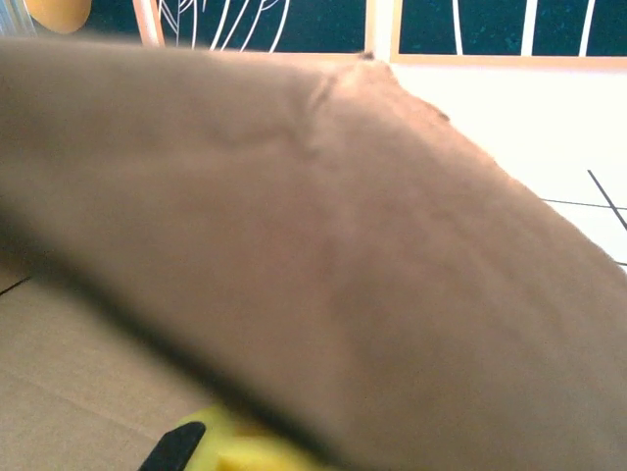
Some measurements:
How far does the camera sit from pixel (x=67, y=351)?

8.9 in

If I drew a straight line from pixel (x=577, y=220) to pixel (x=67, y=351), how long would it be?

15.9 in

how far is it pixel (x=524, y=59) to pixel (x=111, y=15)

23.0 in

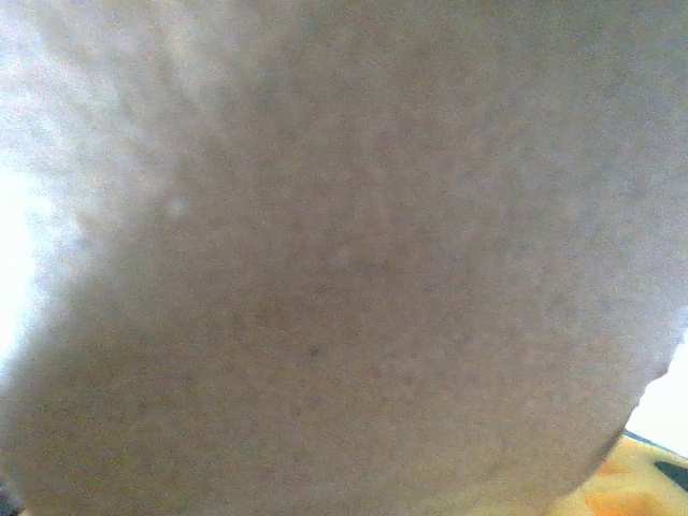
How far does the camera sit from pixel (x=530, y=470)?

1.7 in

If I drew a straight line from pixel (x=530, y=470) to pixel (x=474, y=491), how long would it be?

0.3 in

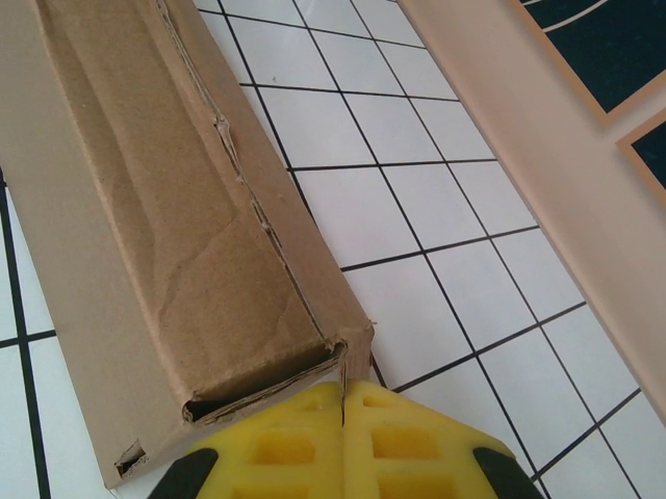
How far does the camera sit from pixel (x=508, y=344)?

14.6 in

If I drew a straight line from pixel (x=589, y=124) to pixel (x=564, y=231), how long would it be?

4.9 in

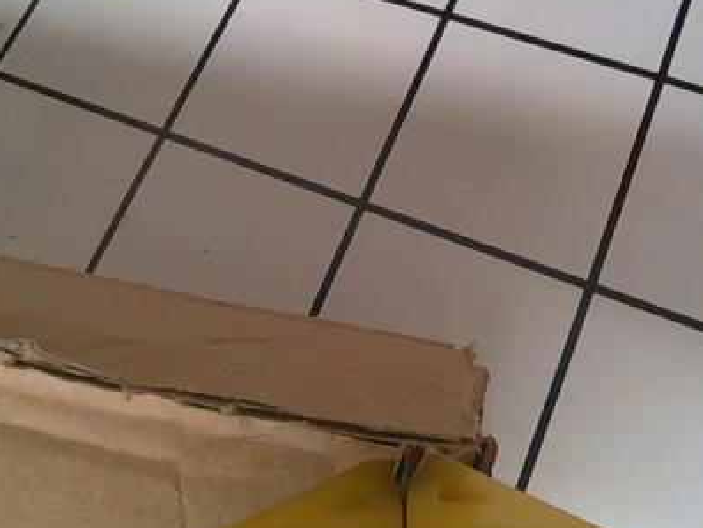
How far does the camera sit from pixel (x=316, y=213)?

11.8 in

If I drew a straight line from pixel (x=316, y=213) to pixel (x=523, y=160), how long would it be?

3.6 in

